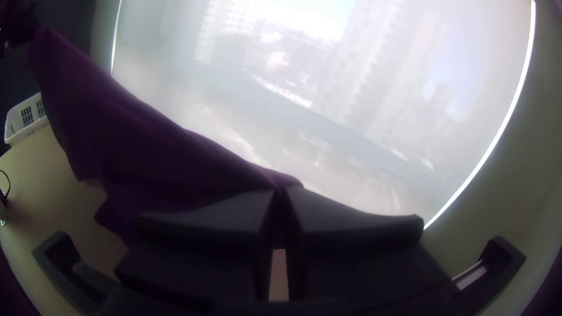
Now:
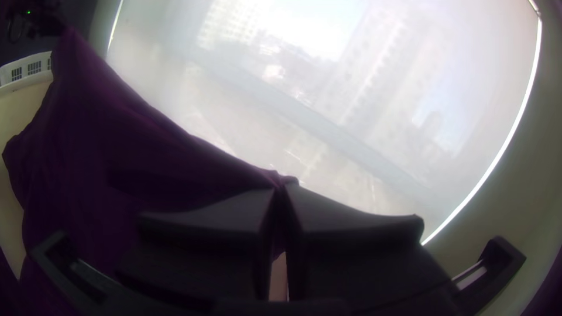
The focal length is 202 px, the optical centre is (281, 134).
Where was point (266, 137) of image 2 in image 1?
[271, 140]
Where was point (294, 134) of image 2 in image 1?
[295, 136]
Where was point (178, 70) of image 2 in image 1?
[183, 86]
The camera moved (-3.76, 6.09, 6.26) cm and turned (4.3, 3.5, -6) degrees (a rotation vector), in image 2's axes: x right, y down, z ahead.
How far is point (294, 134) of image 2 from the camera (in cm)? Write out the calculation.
Same point in image 1: (295, 136)
Lens distortion: small
With the camera's turn undone = (295, 136) rotated by (-4.3, -3.5, 6) degrees = (282, 152)
Disparity in y = 152 − 134 = 18 px
Pixels from centre = 152 − 134 = 18 px
Depth = (focal length × move down − pixels from centre × move ahead) / disparity = (202 × 6.09 − 18 × 6.26) / 18 = (1230.18 − 112.68) / 18 = 1117.5 / 18 = 62.1 cm
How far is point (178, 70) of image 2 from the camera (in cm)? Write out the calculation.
Same point in image 1: (183, 86)
Lens distortion: too large to triangulate
Depth ≈ 69.1 cm
